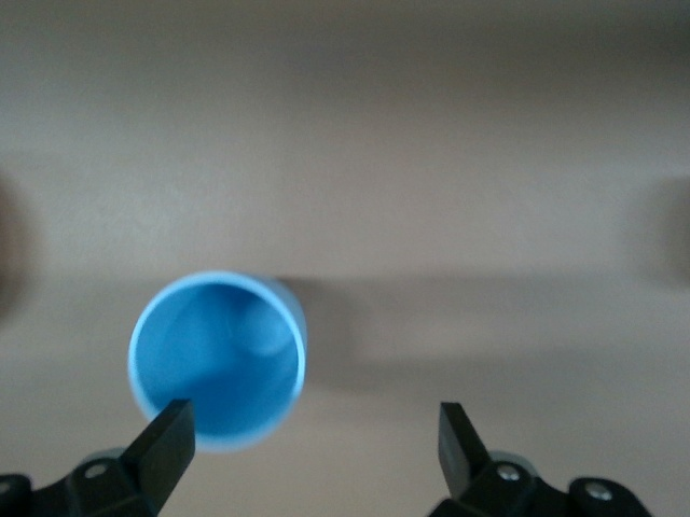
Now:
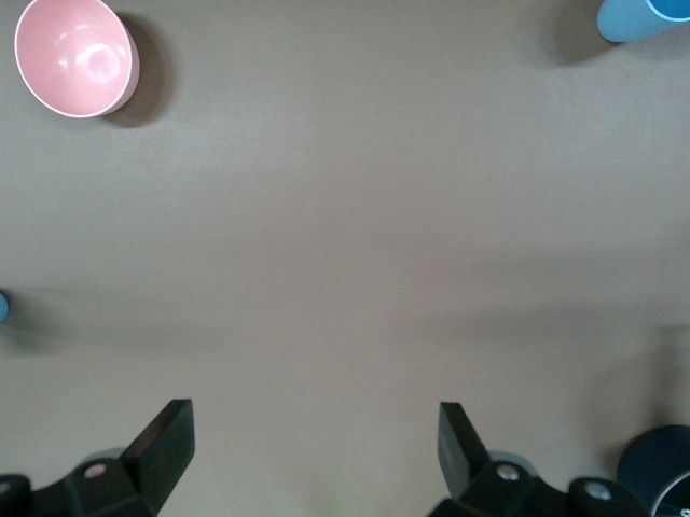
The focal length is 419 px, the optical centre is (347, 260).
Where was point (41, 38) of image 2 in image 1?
out of view
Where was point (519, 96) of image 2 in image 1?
[631, 329]
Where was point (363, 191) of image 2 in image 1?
[361, 475]
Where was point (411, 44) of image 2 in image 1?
[454, 237]
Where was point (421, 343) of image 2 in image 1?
out of view
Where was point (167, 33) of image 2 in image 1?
[22, 190]
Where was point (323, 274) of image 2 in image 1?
out of view
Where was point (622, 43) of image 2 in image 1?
out of view
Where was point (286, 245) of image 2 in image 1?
out of view
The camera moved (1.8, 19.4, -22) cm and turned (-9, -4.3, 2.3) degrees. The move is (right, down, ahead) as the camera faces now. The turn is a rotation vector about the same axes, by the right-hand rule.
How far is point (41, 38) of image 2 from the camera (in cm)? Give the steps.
Match in image 1: out of view, so can't triangulate
Depth by eye ≈ 48.4 cm
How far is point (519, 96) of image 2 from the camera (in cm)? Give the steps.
Match in image 1: (631, 329)
Lens distortion: small
With the camera's turn undone = (631, 329) rotated by (9, 4.3, -2.3) degrees = (677, 252)
Shift in x = 677 − 519 = 158 px
Pixels from centre = 677 − 347 = 330 px
Depth = (focal length × move right − pixels from centre × move ahead) / shift = (419 × 1.8 − 330 × (-22)) / 158 = (754.2 − (-7260)) / 158 = 8014.2 / 158 = 50.7 cm
